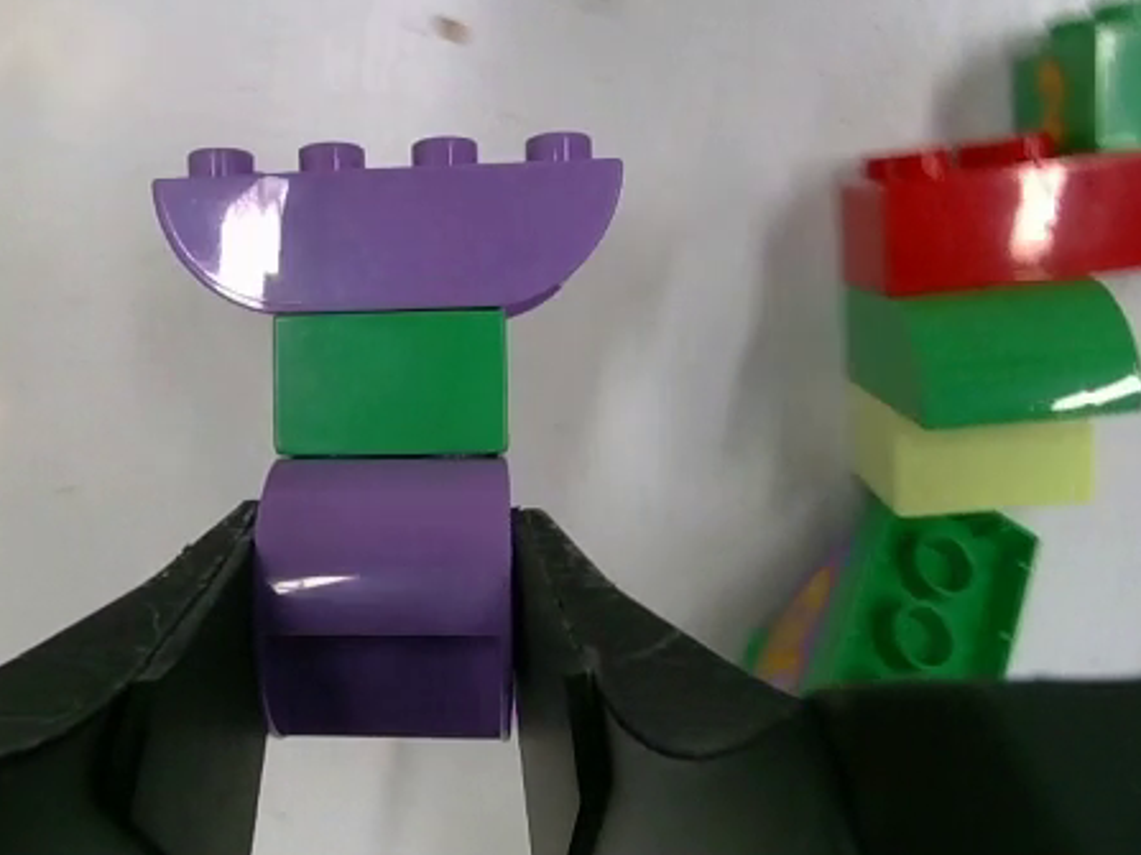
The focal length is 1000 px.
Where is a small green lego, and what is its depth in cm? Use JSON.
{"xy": [1126, 77], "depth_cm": 15.3}
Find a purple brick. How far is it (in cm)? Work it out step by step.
Position in the image: (384, 555)
Opposite edges: (382, 460), (382, 733)
Apparent size = 733 − 460 = 273 px
Real size ≈ 3.5 cm
Depth = focal length × real size ÷ apparent size = 1000 × 3.5 ÷ 273 = 12.8 cm
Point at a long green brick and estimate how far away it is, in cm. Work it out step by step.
Position in the image: (366, 384)
Opposite edges: (274, 384), (506, 384)
Apparent size = 506 − 274 = 232 px
Real size ≈ 3.1 cm
Depth = focal length × real size ÷ apparent size = 1000 × 3.1 ÷ 232 = 13.4 cm
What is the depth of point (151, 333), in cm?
21.7
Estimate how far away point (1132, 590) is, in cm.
19.9
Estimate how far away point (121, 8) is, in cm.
20.3
